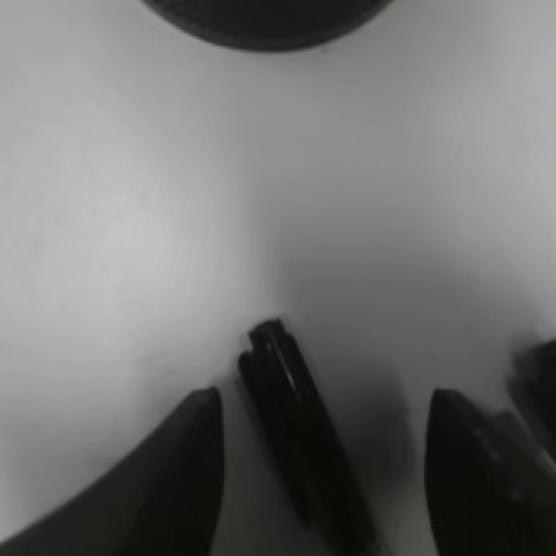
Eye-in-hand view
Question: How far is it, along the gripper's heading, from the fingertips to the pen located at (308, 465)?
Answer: 8 mm

